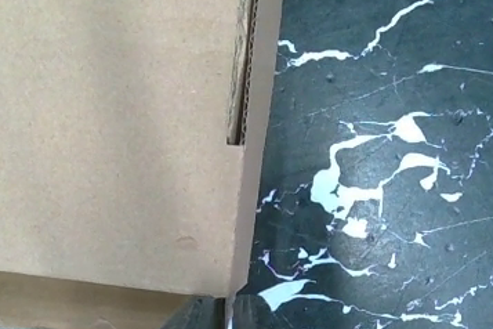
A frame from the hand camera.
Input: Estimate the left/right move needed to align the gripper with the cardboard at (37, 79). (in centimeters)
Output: Left: 4.7 cm.
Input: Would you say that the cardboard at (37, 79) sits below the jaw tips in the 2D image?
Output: No.
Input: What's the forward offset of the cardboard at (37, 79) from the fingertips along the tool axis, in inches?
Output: Approx. 1.7 in.
